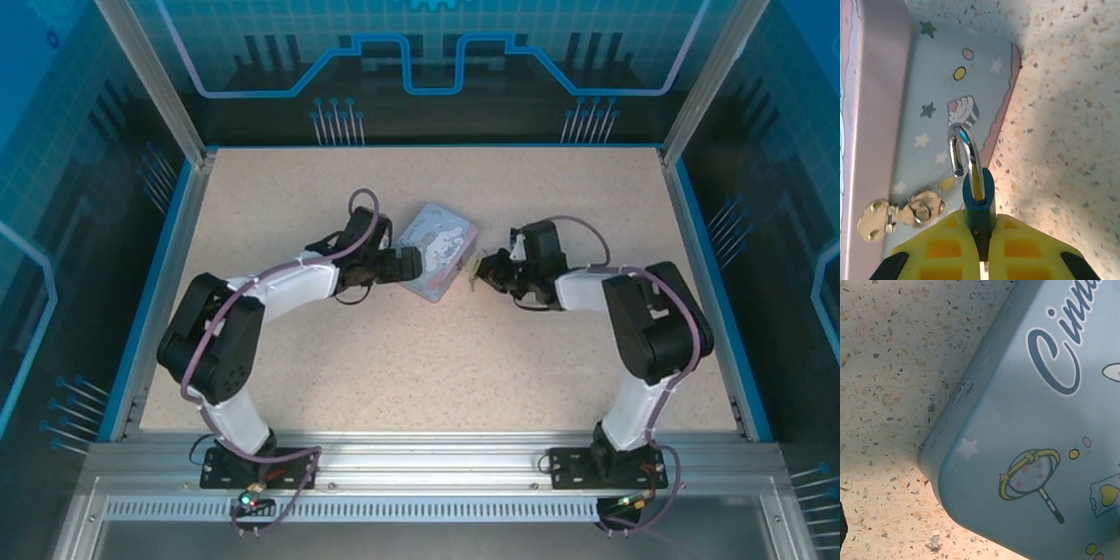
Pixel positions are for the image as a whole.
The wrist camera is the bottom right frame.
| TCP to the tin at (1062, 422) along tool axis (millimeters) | 10 |
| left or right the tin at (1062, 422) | right |
